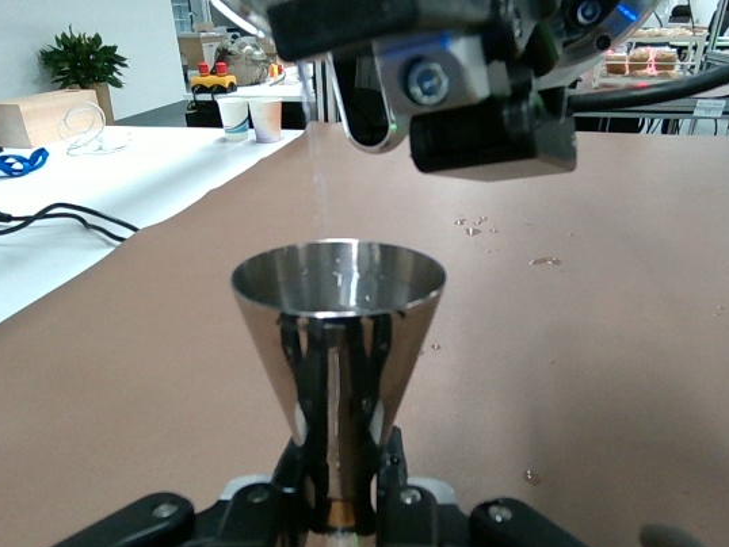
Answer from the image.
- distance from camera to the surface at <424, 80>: 137 millimetres.
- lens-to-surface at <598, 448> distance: 307 millimetres.
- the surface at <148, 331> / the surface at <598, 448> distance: 351 millimetres.
